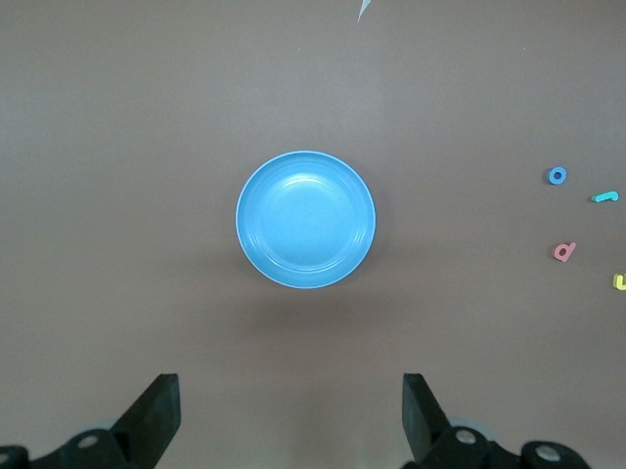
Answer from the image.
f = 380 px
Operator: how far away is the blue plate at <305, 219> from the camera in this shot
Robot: approximately 55.2 cm
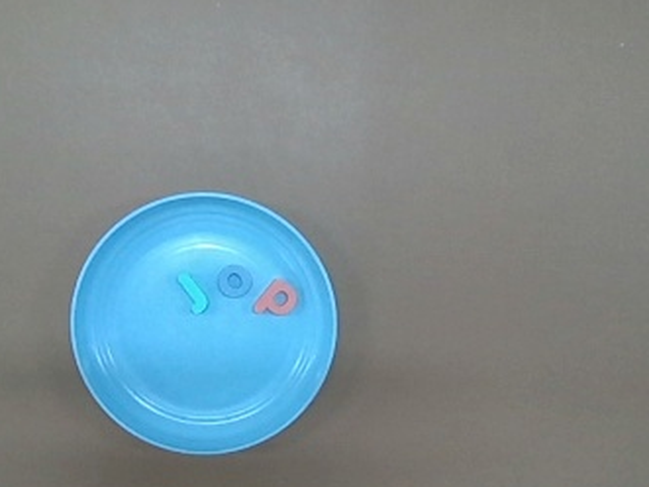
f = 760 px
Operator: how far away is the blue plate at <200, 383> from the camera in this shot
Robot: approximately 57.3 cm
